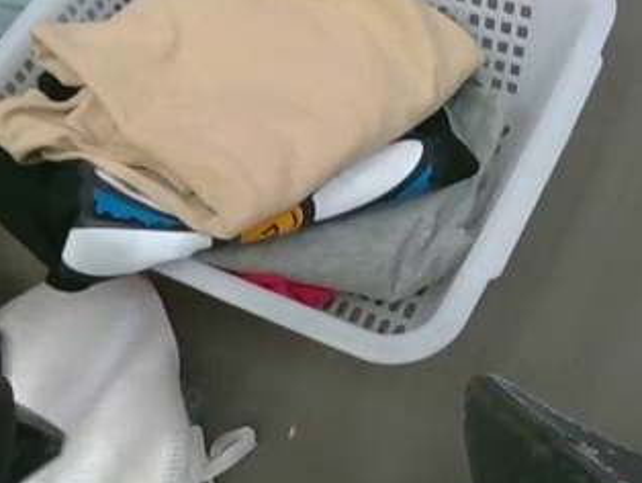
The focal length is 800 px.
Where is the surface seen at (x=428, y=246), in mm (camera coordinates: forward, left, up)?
(458, -60, -3)

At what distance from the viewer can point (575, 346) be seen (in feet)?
1.53

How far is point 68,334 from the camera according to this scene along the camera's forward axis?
439 mm

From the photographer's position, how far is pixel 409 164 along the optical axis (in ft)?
1.51

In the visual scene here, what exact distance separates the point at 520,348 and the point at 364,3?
0.23m

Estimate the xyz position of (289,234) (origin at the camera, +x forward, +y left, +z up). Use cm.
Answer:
(44.3, 1.8, 0.4)

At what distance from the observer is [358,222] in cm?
45.7

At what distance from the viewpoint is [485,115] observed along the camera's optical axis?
1.646 ft

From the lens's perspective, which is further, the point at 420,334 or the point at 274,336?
the point at 274,336

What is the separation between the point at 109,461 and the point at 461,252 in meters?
0.22

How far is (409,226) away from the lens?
0.47 m

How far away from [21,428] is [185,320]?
213mm

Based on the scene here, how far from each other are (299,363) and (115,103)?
18.8 centimetres

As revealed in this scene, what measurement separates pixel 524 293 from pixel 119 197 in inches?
9.61

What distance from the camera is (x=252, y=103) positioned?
1.471 ft

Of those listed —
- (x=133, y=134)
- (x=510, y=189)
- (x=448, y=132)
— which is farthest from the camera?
(x=448, y=132)

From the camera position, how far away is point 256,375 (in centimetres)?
48.7

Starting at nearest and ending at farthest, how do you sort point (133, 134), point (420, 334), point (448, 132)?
1. point (420, 334)
2. point (133, 134)
3. point (448, 132)

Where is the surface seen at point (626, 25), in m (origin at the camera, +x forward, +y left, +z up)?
(0.576, -0.210, 0.148)

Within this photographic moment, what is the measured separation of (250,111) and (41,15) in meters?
0.19

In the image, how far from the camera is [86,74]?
0.46 metres

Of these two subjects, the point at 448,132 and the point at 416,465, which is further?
the point at 448,132
